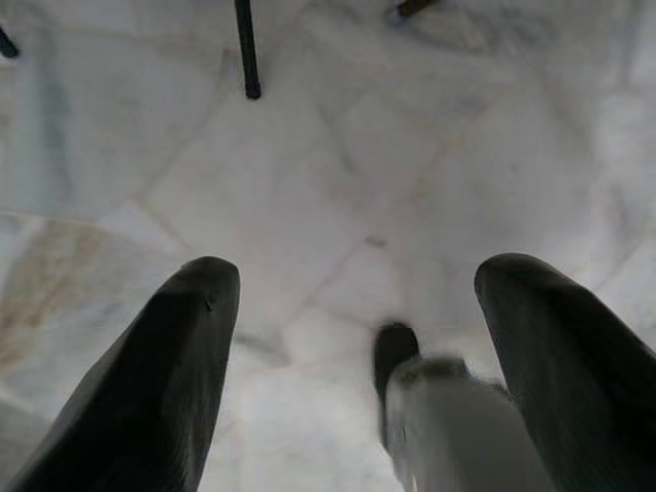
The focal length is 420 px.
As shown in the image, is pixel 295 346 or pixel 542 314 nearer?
pixel 542 314

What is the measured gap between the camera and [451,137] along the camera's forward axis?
630mm

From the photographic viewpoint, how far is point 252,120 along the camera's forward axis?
0.641 m

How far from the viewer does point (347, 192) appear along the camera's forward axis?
2.077ft

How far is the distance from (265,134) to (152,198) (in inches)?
8.00

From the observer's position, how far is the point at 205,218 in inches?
25.31

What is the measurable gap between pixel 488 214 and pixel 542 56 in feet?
0.838

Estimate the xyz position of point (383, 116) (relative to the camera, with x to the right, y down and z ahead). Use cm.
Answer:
(7.2, -20.0, 63.3)

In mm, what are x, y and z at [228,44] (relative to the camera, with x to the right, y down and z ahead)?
(-168, -317, 645)

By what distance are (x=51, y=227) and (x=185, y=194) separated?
225 millimetres

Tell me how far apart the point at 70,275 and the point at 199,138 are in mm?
298

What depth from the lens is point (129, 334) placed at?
0.215 ft

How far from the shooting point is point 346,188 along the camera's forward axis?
633mm

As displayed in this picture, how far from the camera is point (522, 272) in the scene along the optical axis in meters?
0.087

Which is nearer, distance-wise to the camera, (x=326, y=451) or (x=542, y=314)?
(x=542, y=314)

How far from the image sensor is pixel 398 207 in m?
0.630

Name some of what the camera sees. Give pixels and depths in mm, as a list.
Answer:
- pale floor (410, 154): 631 mm
